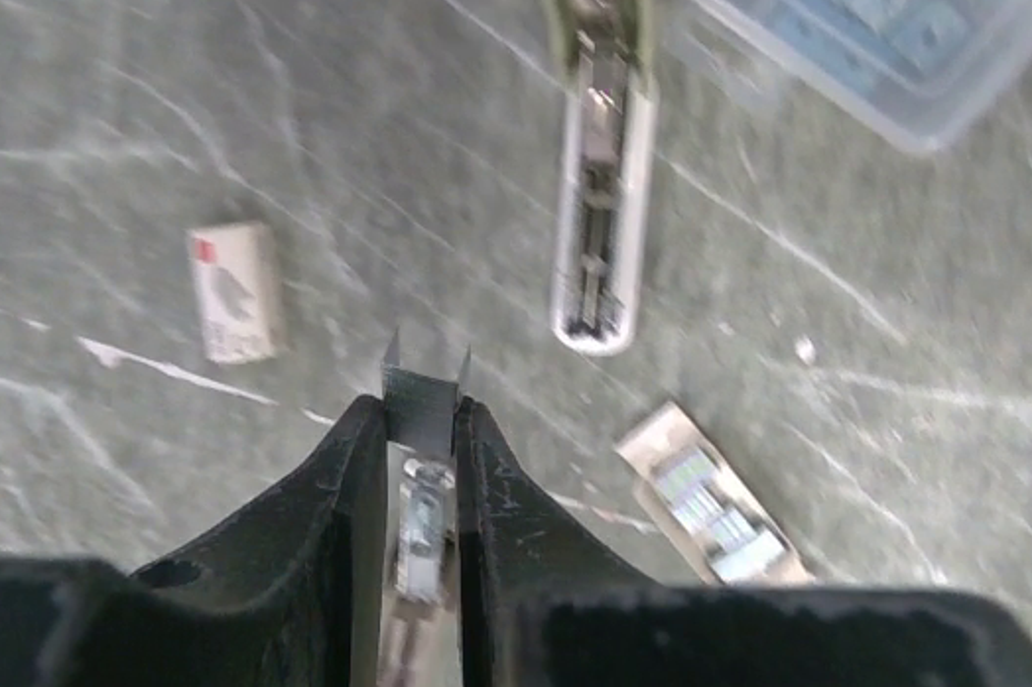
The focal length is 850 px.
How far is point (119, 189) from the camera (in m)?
0.368
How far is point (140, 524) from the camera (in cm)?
40.0
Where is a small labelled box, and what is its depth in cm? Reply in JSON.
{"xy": [233, 258], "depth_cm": 33.7}
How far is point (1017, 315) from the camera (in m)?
0.284
